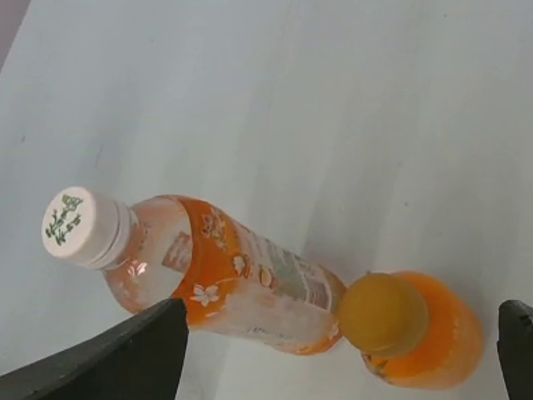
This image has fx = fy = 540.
### Turn the image a quarter turn anticlockwise: which of the white cap near (87, 225) or the bottle near (418, 337) is then nearer the right-hand edge?
The bottle.

### To set a block down between the white cap near (87, 225) and the bottle near (418, 337) in the image, which side of the white cap near (87, 225) should it go on, right or left?
Right.

### If a tool sweeps the white cap near (87, 225) leftward in the camera image, does the white cap near (87, 225) get closer to the bottle near (418, 337)?
No.

